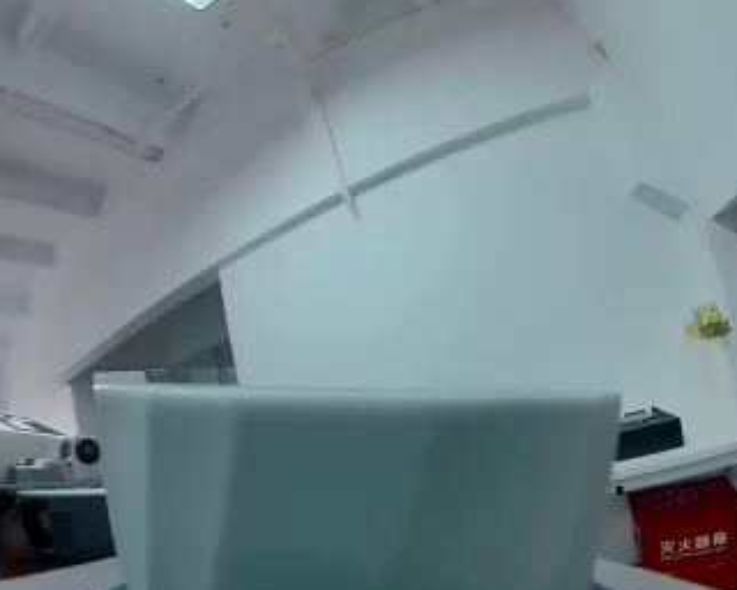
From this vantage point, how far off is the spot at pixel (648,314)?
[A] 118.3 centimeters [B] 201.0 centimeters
[A]
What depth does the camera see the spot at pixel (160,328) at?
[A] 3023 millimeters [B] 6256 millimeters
[A]
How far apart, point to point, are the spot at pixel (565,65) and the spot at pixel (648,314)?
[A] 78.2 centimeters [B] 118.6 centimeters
[B]
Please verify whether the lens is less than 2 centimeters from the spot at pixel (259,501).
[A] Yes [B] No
[B]
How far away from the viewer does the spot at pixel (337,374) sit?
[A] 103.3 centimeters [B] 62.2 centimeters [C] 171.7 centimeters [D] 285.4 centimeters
[C]
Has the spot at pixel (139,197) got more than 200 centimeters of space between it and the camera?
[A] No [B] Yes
[B]
